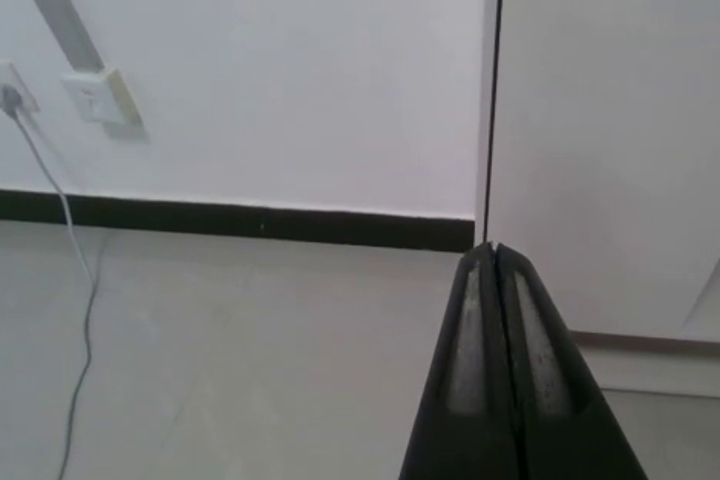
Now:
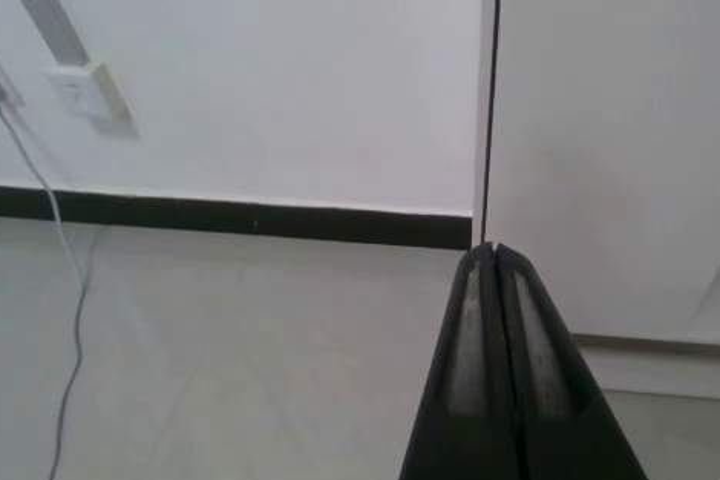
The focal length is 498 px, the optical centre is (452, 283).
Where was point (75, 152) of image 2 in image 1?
[87, 157]
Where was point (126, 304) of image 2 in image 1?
[135, 306]
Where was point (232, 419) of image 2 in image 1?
[238, 418]
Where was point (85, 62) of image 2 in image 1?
[99, 68]
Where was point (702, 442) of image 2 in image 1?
[701, 441]
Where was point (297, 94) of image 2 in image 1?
[304, 100]
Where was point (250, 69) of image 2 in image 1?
[258, 76]
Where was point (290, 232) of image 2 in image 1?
[295, 235]
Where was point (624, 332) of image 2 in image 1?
[623, 331]
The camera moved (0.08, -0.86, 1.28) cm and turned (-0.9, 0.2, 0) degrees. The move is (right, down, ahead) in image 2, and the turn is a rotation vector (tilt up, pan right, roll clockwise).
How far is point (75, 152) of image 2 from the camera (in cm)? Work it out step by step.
Same point in image 1: (87, 157)
Lens distortion: small
Without the rotation = (87, 157) rotated by (0.9, -0.2, 0) degrees = (83, 148)
Parallax in x = 83 - 75 = 8 px, too small to triangulate
Depth: about 71.4 cm
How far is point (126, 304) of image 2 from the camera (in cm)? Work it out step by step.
Same point in image 1: (135, 306)
Lens distortion: small
Without the rotation = (135, 306) rotated by (0.9, -0.2, 0) degrees = (133, 298)
Parallax in x = 133 - 126 = 7 px, too small to triangulate
Depth: about 71.2 cm
